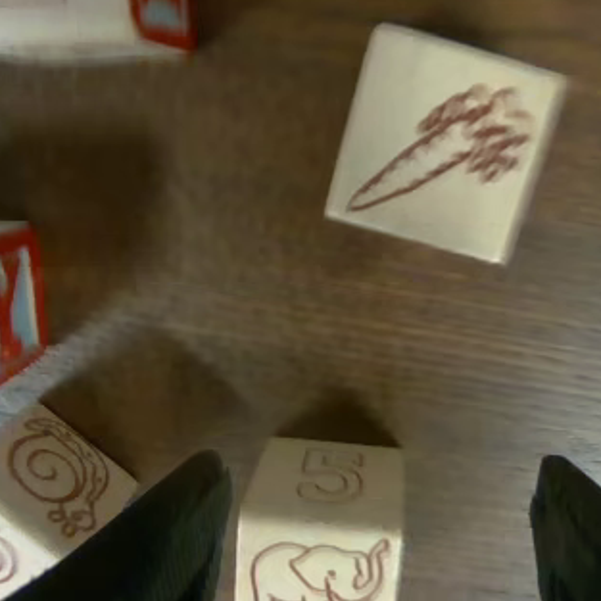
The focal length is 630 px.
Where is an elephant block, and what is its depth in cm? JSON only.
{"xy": [319, 528], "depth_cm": 11.3}
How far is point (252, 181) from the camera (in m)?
0.130
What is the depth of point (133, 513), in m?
0.072
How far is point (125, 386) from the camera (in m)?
0.141
